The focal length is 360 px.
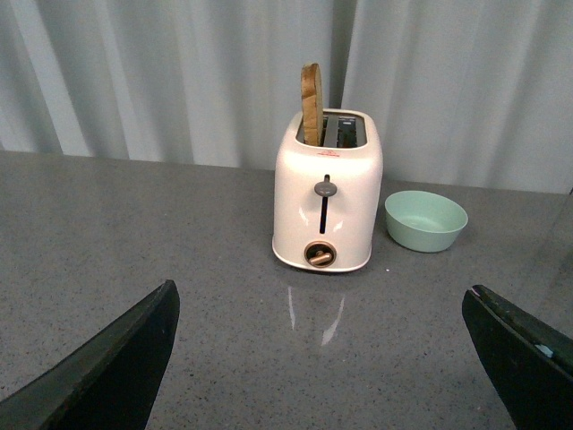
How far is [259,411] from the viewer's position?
314mm

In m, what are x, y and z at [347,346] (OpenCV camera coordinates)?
(0.065, 0.133, 0.376)

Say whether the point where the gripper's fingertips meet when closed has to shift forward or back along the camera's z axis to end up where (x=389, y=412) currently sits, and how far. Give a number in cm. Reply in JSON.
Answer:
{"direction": "forward", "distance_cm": 21.2}

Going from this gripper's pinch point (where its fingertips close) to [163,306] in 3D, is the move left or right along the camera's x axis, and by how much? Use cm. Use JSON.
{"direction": "left", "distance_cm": 3.9}

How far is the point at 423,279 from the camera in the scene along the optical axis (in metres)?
0.470

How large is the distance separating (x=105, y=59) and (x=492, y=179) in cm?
80.9

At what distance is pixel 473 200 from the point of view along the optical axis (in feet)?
2.206

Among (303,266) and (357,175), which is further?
(303,266)

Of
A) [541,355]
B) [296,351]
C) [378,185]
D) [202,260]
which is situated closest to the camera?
[541,355]

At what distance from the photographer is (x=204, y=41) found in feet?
2.079

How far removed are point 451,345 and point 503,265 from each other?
190 millimetres

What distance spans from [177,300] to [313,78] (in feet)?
1.266

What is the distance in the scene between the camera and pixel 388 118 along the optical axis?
0.691 meters

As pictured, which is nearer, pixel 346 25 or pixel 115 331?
pixel 115 331

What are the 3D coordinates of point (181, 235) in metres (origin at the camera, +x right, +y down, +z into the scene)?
(-0.163, 0.023, 0.556)

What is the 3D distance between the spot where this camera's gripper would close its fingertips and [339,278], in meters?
0.378

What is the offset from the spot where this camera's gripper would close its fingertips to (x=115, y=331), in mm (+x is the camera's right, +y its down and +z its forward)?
(-46, 3, -25)

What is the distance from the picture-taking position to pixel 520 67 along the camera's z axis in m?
0.601

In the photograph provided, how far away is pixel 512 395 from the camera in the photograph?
82 mm

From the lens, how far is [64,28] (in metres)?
0.674

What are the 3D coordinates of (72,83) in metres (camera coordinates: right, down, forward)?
(-0.444, -0.282, 0.733)

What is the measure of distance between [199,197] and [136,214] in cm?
11.4

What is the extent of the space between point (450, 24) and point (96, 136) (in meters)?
0.757

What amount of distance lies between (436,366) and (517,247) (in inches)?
11.50

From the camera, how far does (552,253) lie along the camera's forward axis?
20.56 inches

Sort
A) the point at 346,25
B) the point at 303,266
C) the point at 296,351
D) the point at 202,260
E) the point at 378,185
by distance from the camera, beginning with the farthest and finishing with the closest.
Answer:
the point at 346,25, the point at 202,260, the point at 303,266, the point at 378,185, the point at 296,351
